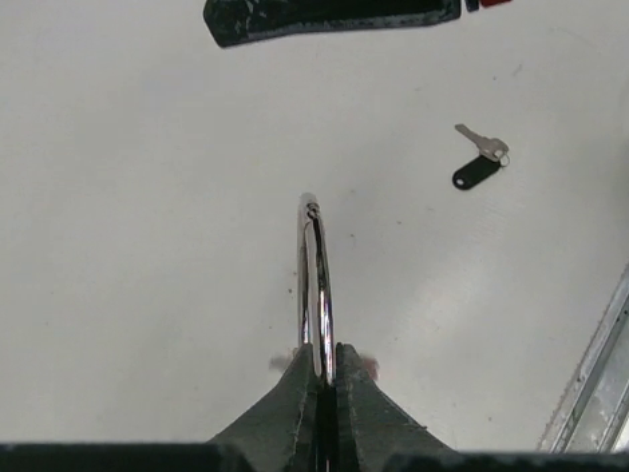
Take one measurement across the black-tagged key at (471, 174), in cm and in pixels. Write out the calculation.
Real span ≈ 4.2 cm
Edge pixels: (454, 185), (493, 161)
Apparent span = √((493 − 454)² + (185 − 161)²) = 46 px
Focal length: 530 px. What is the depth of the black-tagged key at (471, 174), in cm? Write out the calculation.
Depth = focal length × real span ÷ apparent span = 530 × 4.2 ÷ 46 = 48.4 cm
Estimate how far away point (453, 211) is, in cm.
46.1
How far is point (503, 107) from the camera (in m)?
0.491
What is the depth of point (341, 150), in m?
0.485
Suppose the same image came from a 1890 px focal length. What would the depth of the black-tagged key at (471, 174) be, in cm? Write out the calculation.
Depth = focal length × real span ÷ apparent span = 1890 × 4.2 ÷ 46 = 172.6 cm
